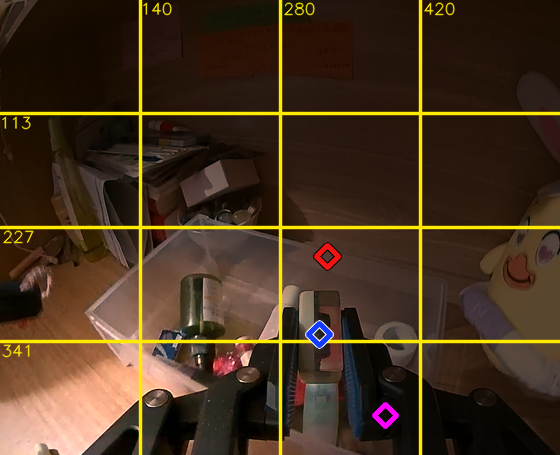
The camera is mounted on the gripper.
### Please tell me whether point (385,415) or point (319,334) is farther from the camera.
Point (319,334), I'd say.

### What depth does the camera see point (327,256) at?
About 0.258 meters from the camera.

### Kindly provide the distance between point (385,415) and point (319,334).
I'd say 0.045 meters.

